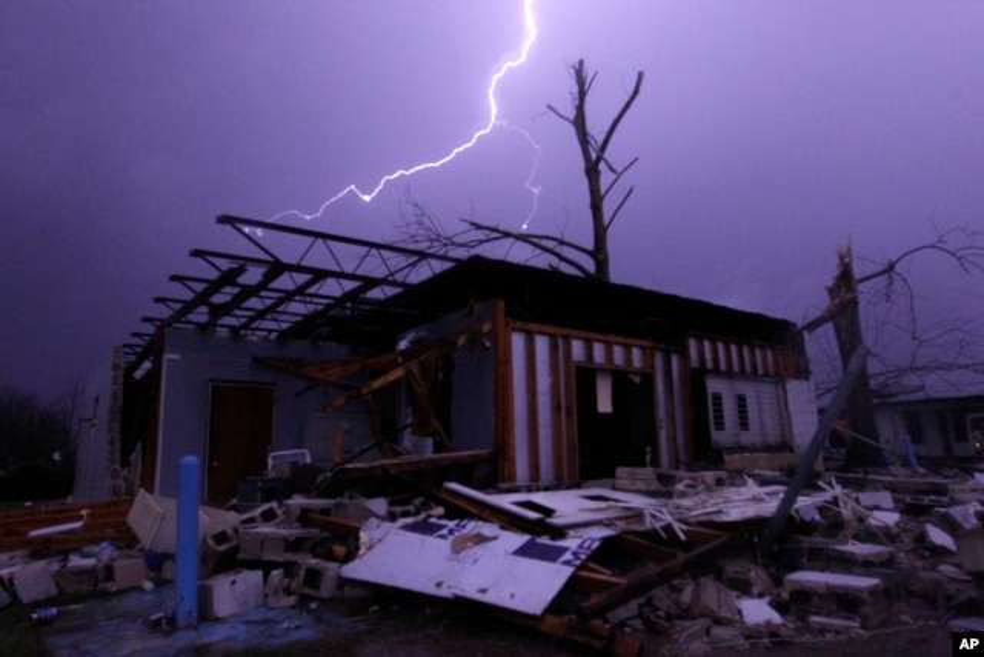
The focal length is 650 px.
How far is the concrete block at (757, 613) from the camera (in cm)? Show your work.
Edge pixels: (742, 619), (782, 617)
Real size ≈ 33.1 cm
Apparent size = √((782 − 742)² + (619 − 617)²) = 40 px
Depth = focal length × real size ÷ apparent size = 650 × 33.1 ÷ 40 = 537.9 cm
